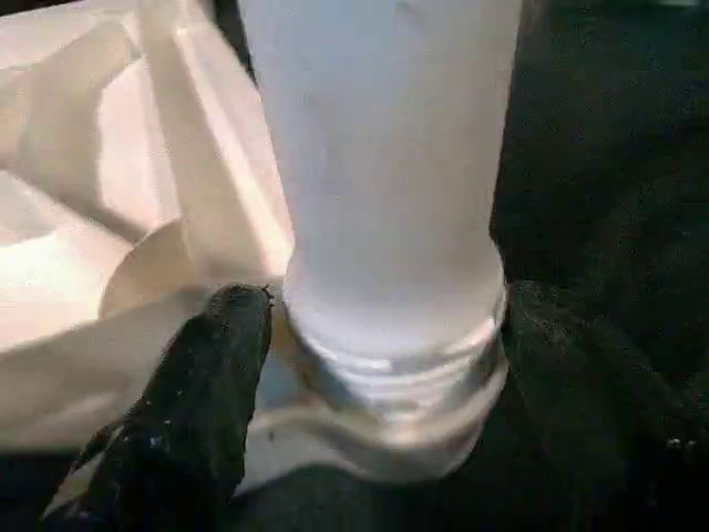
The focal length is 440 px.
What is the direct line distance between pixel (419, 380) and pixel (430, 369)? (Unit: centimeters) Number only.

0.4

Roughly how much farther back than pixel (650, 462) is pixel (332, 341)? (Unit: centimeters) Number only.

3.6

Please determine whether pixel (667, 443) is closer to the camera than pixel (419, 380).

Yes

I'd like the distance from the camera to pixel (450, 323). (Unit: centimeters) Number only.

9.6

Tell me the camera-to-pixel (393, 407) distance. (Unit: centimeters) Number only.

10.4

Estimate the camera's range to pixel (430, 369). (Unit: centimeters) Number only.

9.9

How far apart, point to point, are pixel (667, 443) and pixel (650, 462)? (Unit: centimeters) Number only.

0.4

